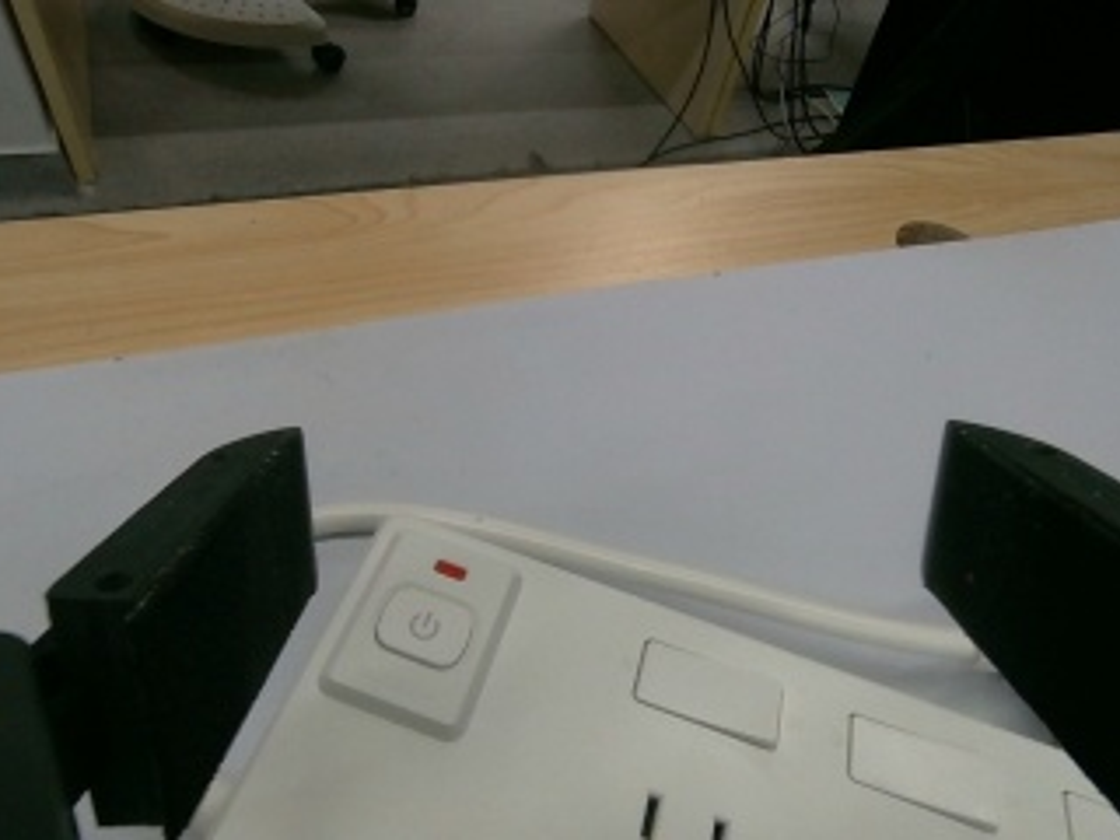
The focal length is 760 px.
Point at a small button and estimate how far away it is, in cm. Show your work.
Position in the image: (421, 631)
Opposite edges: (382, 610), (467, 643)
Size in pixels = √((467 − 382)² + (643 − 610)²) = 91 px
Physical size ≈ 1.8 cm
Depth = focal length × physical size ÷ size in pixels = 760 × 1.8 ÷ 91 = 15.0 cm
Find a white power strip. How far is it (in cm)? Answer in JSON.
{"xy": [519, 705], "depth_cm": 14.6}
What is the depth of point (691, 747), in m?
0.146
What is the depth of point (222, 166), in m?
1.333
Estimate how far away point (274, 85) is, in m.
1.521
